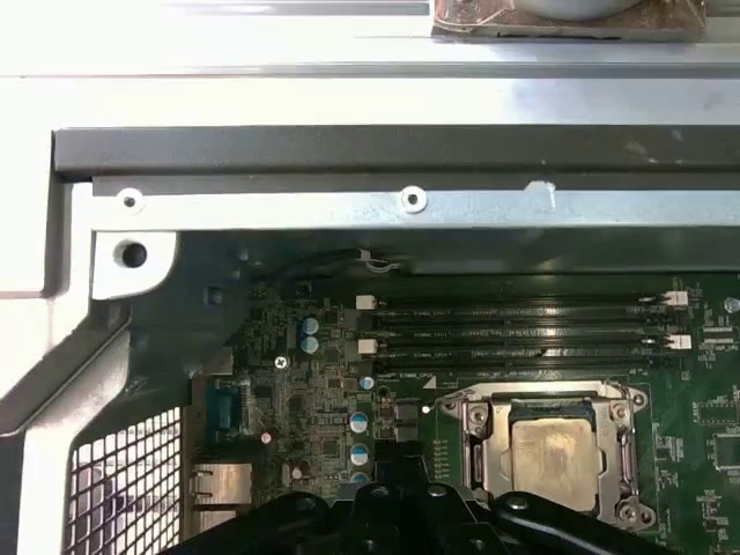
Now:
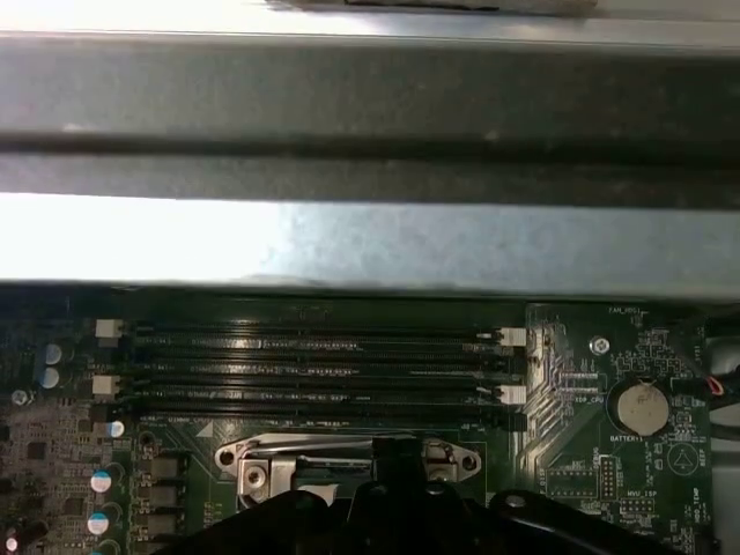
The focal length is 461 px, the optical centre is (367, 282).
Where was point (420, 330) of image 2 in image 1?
[593, 297]
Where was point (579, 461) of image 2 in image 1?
[723, 396]
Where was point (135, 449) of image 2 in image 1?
[375, 400]
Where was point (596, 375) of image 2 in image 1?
[730, 328]
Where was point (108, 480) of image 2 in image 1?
[364, 423]
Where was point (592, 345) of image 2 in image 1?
[727, 305]
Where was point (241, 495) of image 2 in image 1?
[465, 432]
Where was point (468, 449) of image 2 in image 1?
[636, 389]
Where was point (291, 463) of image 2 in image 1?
[507, 404]
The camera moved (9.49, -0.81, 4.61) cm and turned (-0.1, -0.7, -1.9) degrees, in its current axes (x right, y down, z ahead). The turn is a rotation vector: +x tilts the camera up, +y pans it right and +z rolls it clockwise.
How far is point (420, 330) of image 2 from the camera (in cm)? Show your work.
Same point in image 1: (593, 297)
Lens distortion: small
With the camera's turn undone = (593, 297) rotated by (0.1, 0.7, 1.9) degrees = (599, 304)
Disparity in x = 599 - 420 = 179 px
Pixels from centre = 599 - 367 = 232 px
Depth = (focal length * move right - pixels from centre * move ahead) / disparity = (461 * 9.49 - 232 * 4.61) / 179 = (4374.89 - 1069.52) / 179 = 3305.37 / 179 = 18.5 cm
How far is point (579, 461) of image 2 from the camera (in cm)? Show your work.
Same point in image 1: (723, 396)
Lens distortion: small
With the camera's turn undone = (723, 396) rotated by (0.1, 0.7, 1.9) degrees = (728, 408)
Disparity in x = 728 - 579 = 149 px
Pixels from centre = 728 - 367 = 361 px
Depth = (focal length * move right - pixels from centre * move ahead) / disparity = (461 * 9.49 - 361 * 4.61) / 149 = (4374.89 - 1664.21) / 149 = 2710.68 / 149 = 18.2 cm
